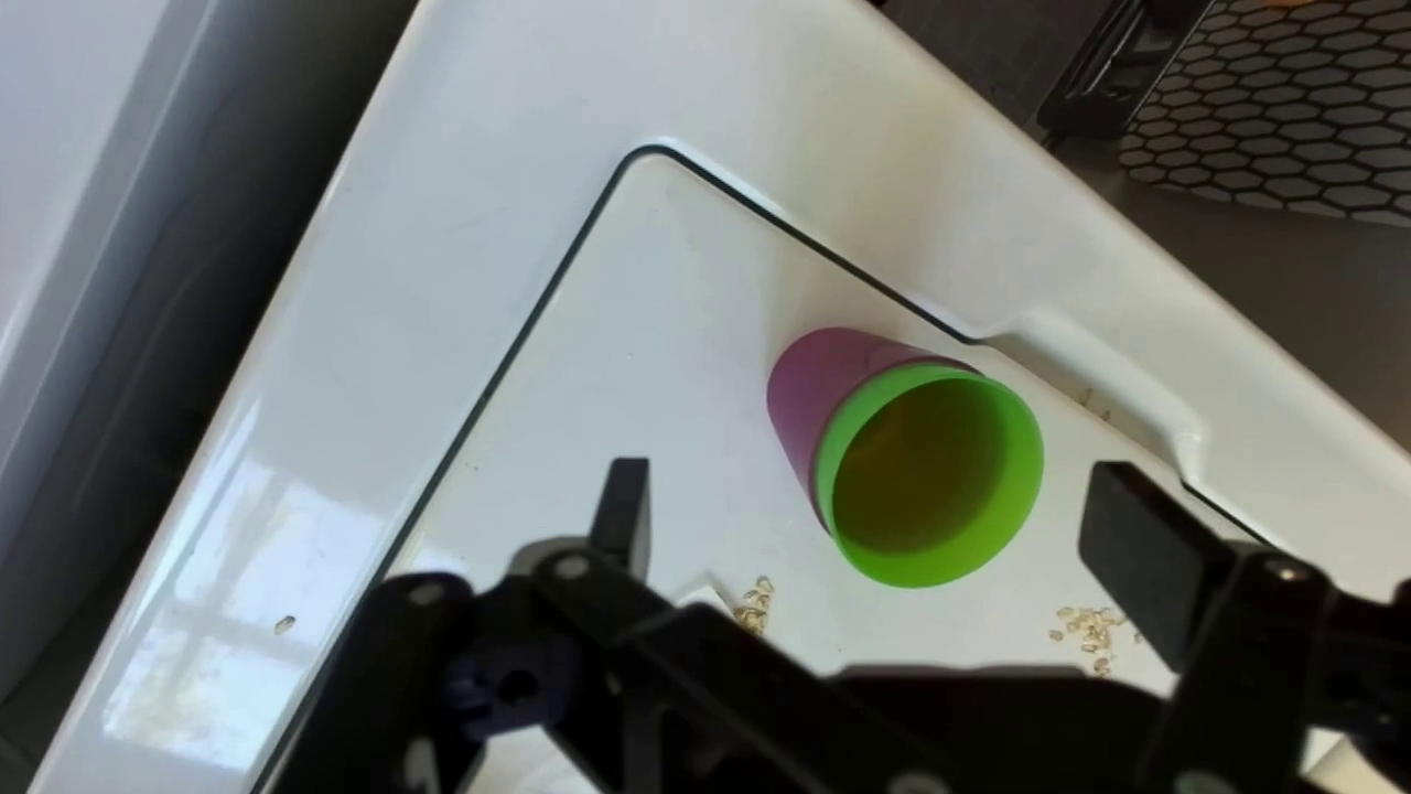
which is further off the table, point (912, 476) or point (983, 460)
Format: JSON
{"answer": "point (983, 460)"}
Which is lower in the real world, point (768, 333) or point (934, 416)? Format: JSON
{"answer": "point (768, 333)"}
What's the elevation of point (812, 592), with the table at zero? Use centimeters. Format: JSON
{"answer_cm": 0.0}
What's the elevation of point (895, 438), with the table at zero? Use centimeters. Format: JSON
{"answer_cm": 3.8}
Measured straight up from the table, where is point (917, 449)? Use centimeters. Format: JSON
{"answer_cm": 5.1}
